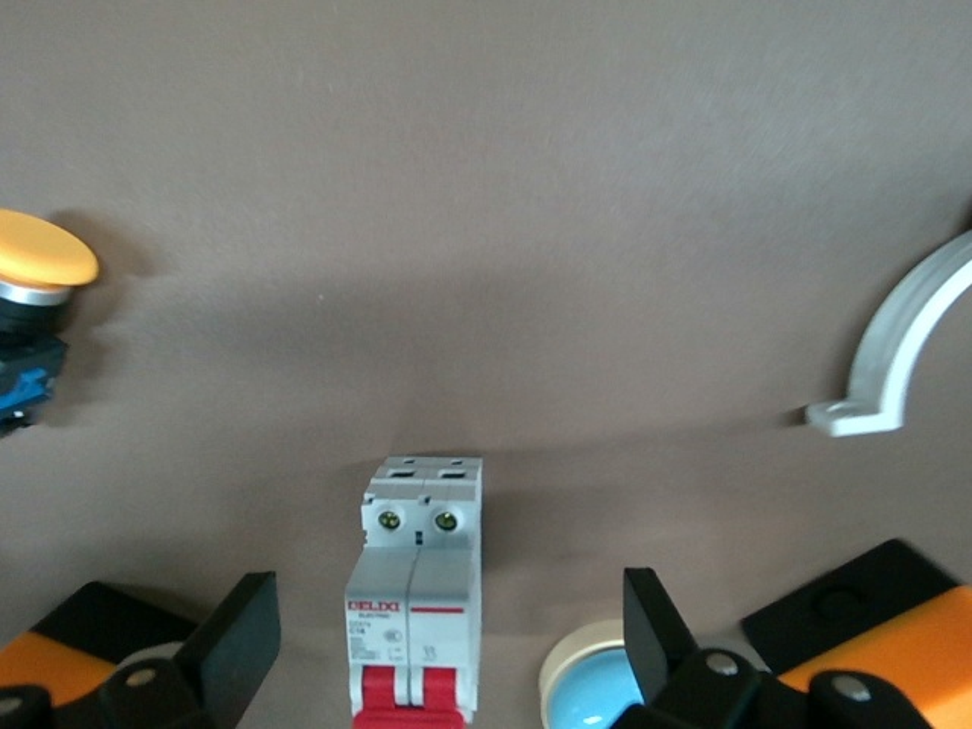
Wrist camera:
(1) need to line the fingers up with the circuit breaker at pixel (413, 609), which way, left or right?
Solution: Left for the circuit breaker at pixel (413, 609).
